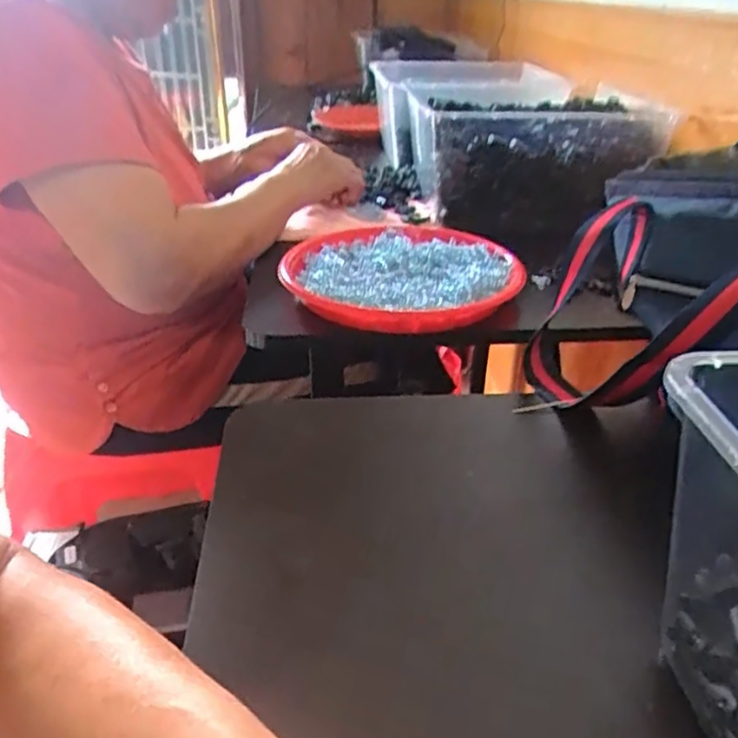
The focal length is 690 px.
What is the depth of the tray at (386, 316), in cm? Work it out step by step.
Edge pixels: (277, 278), (527, 278)
Actual size ≈ 25.9 cm
Apparent size = 527 - 277 = 250 px
Distance = focal length × actual size / apparent size = 690 × 25.9 / 250 = 71.5 cm
